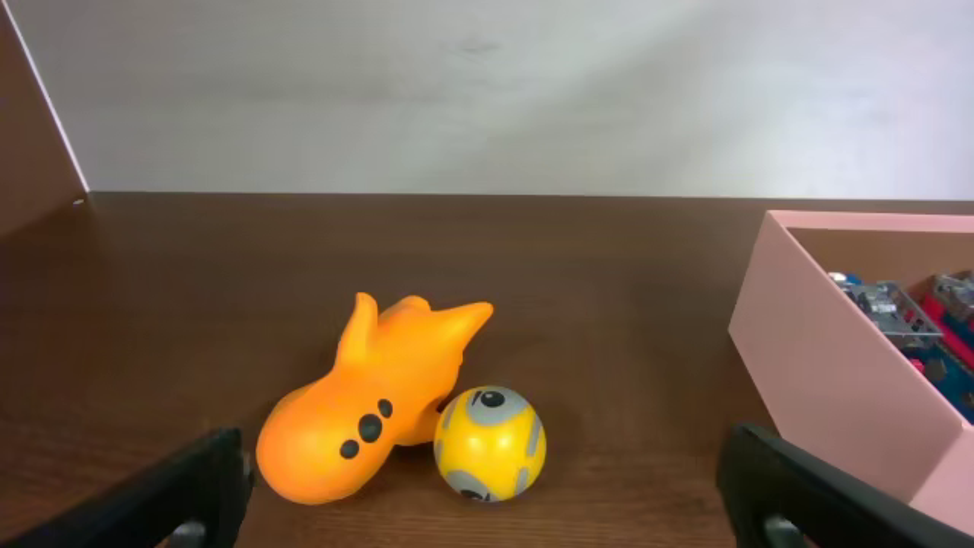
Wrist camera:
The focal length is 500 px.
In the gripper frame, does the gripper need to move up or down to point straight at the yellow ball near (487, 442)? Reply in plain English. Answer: In the tool frame, pointing straight at the yellow ball near (487, 442) requires the gripper to move down.
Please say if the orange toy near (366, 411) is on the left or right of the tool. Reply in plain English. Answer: Compared with the jaws, the orange toy near (366, 411) is off to the left.
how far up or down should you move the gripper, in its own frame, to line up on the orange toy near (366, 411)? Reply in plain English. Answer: The up/down move of the end effector in its own frame that lines it up with the orange toy near (366, 411) is 10.0 centimeters down.
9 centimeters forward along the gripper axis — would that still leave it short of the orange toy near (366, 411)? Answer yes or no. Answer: yes
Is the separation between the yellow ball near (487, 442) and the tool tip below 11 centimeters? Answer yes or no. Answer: no
